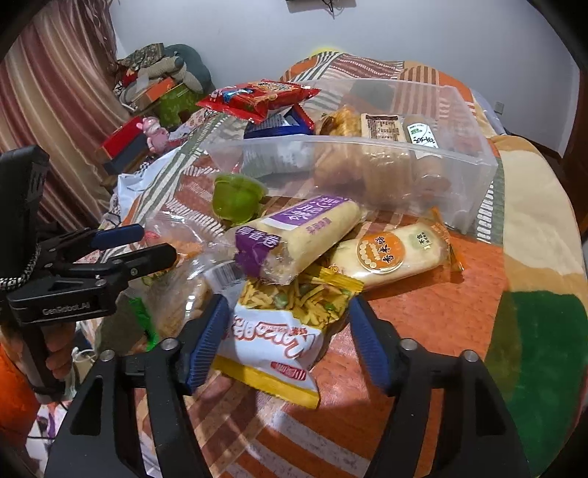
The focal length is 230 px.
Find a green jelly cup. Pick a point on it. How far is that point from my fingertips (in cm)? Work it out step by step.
Where the fingertips would meet: pixel (288, 306), depth ≈ 12.9 cm
Green jelly cup: pixel (237, 195), depth ≈ 19.7 cm
Forward = object depth - fingertip depth = 19.7 - 12.9 = 6.8 cm
Right of the fingertips ≈ -4.5 cm
Down from the fingertips ≈ -8.0 cm
Distance = √(forward² + right² + down²) = √(6.8² + (-4.5)² + (-8.0)²) = 11.4 cm
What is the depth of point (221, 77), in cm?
133.1
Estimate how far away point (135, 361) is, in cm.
6.1
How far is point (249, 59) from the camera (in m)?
1.186
